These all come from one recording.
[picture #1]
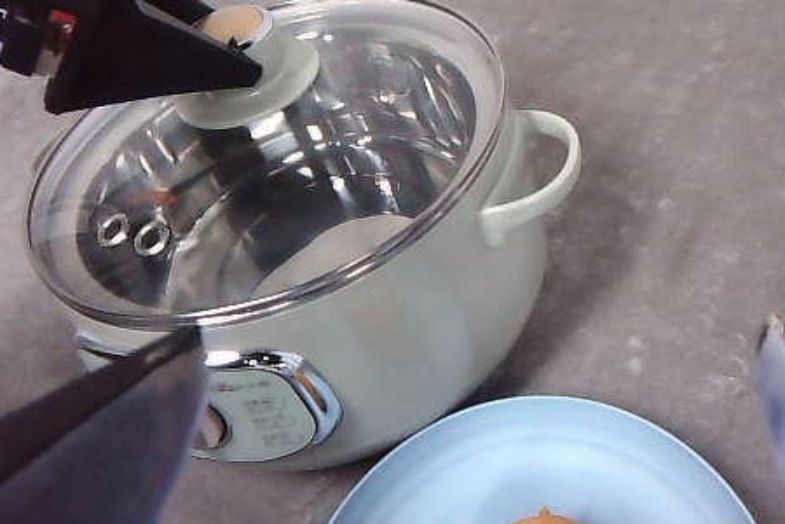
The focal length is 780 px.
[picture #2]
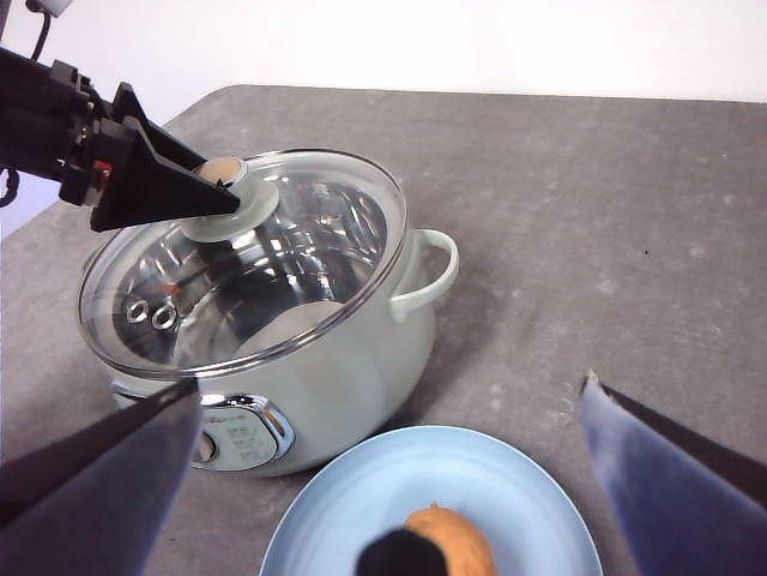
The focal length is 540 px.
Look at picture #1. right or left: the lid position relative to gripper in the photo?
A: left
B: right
A
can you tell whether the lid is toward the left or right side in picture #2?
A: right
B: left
B
